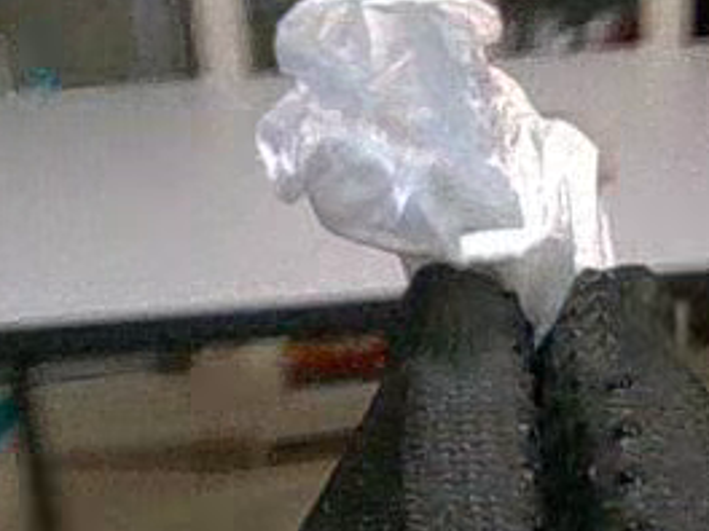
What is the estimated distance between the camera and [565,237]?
0.094 metres

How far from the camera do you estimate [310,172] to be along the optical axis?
0.104 meters

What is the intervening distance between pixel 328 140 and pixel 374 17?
13mm

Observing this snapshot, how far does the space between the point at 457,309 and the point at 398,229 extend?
0.049 ft

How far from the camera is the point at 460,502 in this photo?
63 mm

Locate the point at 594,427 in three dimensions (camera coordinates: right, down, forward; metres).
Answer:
(0.016, 0.011, 0.072)

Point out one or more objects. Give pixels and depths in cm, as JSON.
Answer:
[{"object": "crumpled white tissue wad", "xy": [409, 124], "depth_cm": 10.0}]

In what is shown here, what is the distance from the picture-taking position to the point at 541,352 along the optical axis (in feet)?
0.284

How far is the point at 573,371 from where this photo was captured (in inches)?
3.14

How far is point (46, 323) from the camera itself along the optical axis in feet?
1.948

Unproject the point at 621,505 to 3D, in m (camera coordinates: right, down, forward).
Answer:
(0.016, 0.014, 0.064)

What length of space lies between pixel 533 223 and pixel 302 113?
2.6 cm

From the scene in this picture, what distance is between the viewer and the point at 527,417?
0.073 m

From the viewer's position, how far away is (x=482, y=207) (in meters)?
0.095
